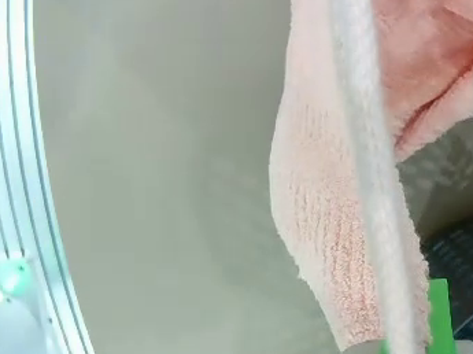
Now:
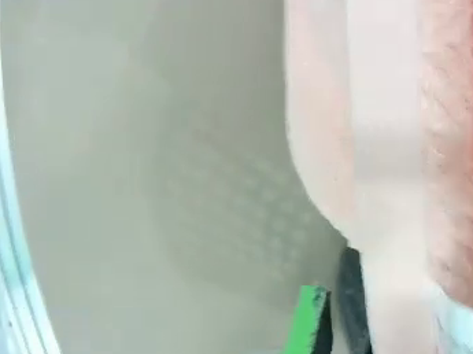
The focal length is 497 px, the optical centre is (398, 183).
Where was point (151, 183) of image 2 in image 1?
[192, 189]
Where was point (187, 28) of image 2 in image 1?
[231, 24]
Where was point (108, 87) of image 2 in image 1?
[148, 86]
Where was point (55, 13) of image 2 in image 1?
[91, 8]
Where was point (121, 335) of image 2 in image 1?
[158, 343]
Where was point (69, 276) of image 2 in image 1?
[105, 281]
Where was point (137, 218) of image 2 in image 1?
[177, 225]
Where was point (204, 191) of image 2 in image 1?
[249, 199]
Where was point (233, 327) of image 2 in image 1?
[276, 341]
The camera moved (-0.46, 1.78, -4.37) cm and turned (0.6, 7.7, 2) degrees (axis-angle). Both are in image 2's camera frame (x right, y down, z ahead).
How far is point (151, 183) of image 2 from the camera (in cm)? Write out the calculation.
Same point in image 1: (192, 189)
Lens distortion: too large to triangulate
Estimated depth ≈ 46.4 cm
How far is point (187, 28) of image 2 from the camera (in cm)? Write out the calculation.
Same point in image 1: (231, 24)
Lens distortion: too large to triangulate
Estimated depth ≈ 44.3 cm
